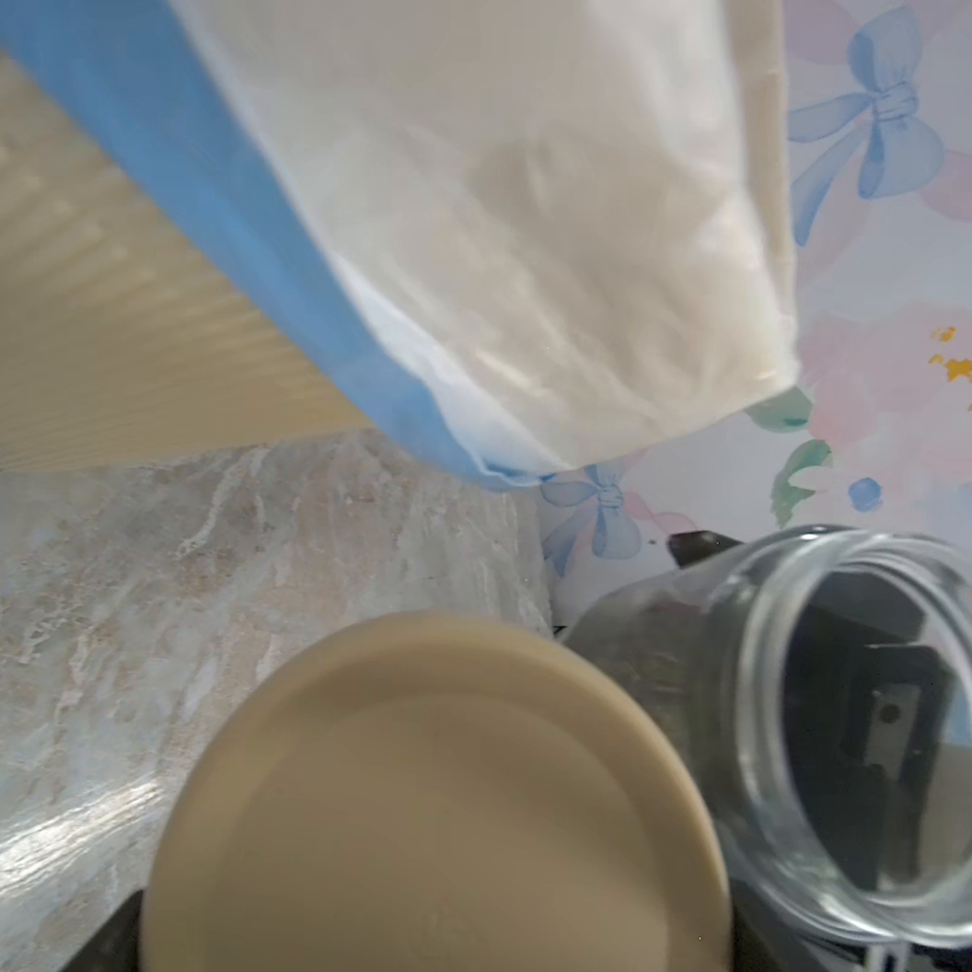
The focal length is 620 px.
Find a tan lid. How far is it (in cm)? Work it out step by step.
Pixel: (435, 903)
Endpoints: (156, 859), (720, 859)
Span in pixels = 720 - 156 = 564 px
True span ≈ 7.3 cm
Distance = focal length · true span / span in pixels = 620 · 7.3 / 564 = 8.0 cm
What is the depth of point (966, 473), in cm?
55.6
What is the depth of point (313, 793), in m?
0.078
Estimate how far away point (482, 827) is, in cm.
8.0
